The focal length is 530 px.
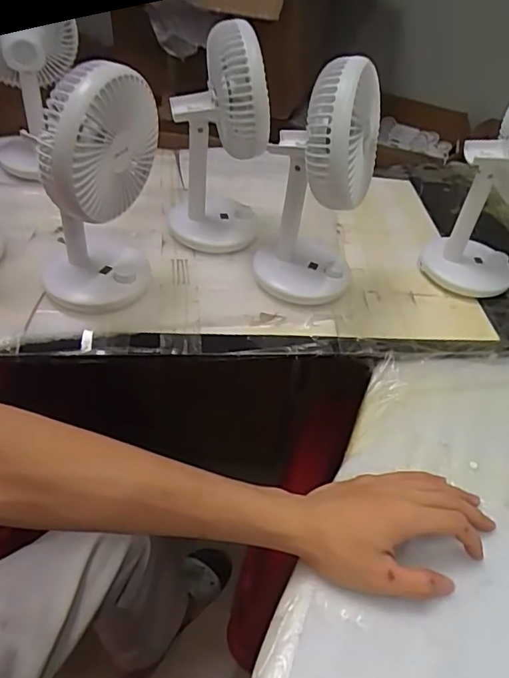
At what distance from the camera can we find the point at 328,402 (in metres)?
0.611

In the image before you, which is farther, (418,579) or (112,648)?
(112,648)

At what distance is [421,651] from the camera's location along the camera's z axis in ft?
1.195

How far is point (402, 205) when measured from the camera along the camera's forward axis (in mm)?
792

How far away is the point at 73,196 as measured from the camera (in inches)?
17.12

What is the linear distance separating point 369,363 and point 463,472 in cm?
14.7

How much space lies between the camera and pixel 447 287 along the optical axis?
0.652m

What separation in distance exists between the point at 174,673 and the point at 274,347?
840 millimetres

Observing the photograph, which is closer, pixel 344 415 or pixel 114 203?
pixel 114 203

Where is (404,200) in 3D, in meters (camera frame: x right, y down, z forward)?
(0.223, -0.207, 0.798)

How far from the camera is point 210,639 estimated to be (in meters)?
1.121

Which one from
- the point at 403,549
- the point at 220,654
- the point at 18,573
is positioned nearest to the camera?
the point at 403,549

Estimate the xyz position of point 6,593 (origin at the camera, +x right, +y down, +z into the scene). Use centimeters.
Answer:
(-27.2, 28.0, 58.6)

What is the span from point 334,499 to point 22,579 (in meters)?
0.410

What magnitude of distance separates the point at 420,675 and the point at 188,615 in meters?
0.796

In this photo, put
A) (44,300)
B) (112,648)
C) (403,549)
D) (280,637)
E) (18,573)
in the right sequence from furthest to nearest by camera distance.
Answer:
(112,648)
(18,573)
(44,300)
(403,549)
(280,637)

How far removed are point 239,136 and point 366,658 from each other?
1.561ft

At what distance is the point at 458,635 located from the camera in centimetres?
37.3

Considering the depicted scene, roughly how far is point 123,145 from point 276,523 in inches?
13.69

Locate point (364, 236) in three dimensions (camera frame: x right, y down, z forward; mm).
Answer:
(152, -142, 741)

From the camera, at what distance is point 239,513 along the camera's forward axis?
0.369 m

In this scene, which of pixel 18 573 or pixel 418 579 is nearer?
pixel 418 579

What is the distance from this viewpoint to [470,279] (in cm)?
65.1
